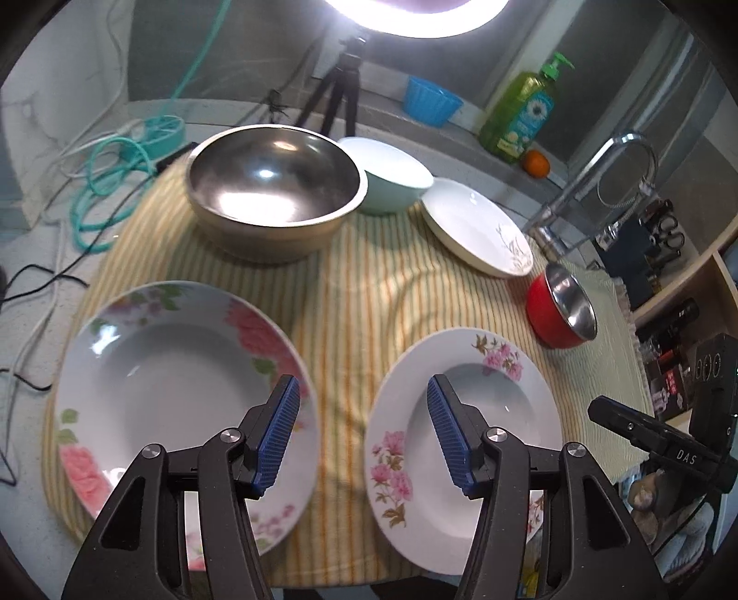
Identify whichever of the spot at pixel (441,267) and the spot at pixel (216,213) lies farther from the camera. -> the spot at pixel (441,267)
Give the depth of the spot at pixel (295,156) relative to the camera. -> 22.2 centimeters
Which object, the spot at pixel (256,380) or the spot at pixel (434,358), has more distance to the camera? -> the spot at pixel (434,358)
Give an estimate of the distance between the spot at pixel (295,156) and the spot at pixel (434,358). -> 20.5 centimeters
